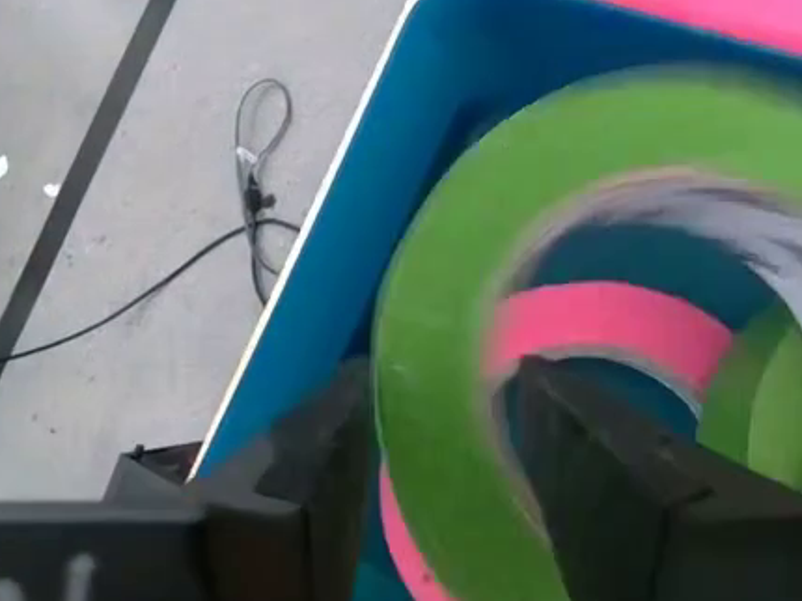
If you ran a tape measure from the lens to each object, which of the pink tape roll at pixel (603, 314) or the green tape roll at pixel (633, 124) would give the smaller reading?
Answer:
The green tape roll.
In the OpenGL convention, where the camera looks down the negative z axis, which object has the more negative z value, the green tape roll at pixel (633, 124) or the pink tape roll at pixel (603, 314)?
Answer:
The pink tape roll.
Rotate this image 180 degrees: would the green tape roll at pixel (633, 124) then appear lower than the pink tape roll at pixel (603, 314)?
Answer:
Yes.
